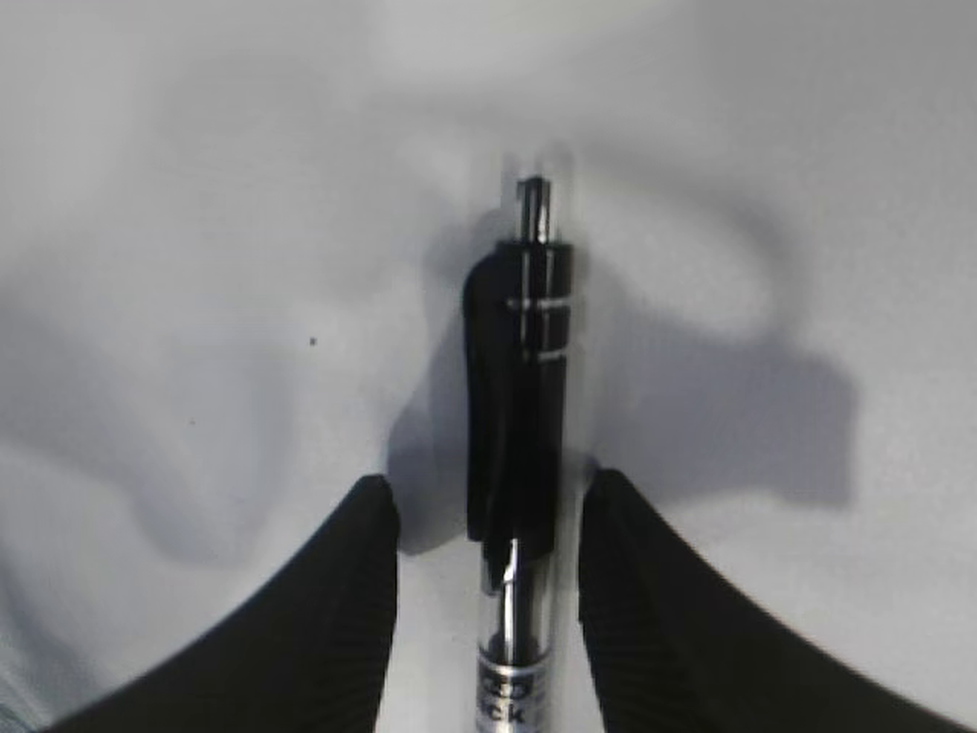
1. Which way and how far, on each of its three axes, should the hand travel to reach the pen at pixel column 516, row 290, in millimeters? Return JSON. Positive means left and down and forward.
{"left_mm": -5, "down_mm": -35, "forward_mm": 1}
